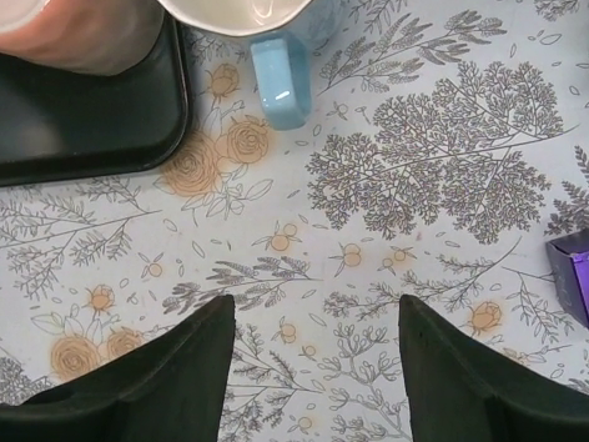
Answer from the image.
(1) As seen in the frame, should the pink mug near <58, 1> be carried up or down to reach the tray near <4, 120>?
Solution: down
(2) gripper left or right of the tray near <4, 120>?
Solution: right
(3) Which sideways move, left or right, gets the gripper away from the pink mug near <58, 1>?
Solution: right
